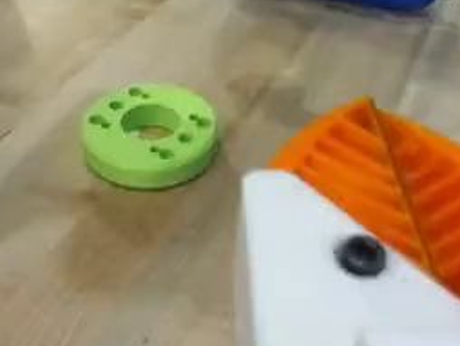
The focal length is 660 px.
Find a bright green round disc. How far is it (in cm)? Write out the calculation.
Location: (151, 122)
Edges: (82, 136), (216, 136)
Apparent span = 216 - 82 = 134 px
Real span ≈ 8.3 cm
Distance = focal length * real span / apparent span = 660 * 8.3 / 134 = 40.9 cm
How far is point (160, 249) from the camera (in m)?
0.365
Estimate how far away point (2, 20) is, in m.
0.565
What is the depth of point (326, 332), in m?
0.095
